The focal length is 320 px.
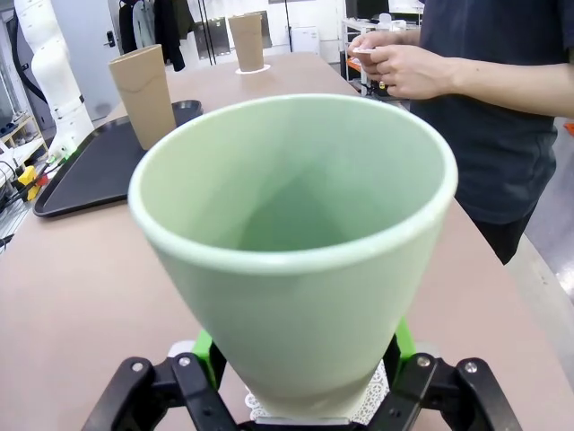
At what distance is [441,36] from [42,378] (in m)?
0.673

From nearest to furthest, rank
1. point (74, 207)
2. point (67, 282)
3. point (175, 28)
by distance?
point (67, 282) < point (74, 207) < point (175, 28)

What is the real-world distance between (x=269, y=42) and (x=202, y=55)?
89.6 centimetres

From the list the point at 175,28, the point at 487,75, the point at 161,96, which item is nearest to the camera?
the point at 487,75

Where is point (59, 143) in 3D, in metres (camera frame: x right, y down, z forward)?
(-0.702, -0.255, 0.789)

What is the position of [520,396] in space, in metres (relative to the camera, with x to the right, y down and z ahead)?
(0.158, 0.116, 0.156)

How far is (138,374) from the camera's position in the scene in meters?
0.085

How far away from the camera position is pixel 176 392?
0.297ft

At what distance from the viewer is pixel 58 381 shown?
0.197 m

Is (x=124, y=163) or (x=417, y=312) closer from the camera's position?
(x=417, y=312)

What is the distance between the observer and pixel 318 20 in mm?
3611

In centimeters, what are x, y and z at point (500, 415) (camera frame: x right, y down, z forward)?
(5.8, 5.1, 6.3)

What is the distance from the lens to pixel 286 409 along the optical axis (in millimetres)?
114

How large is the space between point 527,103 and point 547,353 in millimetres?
316

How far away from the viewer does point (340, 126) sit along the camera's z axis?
10.4 centimetres

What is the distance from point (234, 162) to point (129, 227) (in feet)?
0.929

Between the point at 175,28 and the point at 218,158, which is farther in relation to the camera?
the point at 175,28

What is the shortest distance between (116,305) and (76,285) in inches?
2.63

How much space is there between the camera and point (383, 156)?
0.321ft

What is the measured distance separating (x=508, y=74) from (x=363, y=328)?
42.3cm

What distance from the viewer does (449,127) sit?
1.519ft

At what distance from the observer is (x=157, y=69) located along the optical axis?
0.404 m

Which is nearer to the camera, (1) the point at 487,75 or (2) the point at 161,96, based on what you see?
(1) the point at 487,75
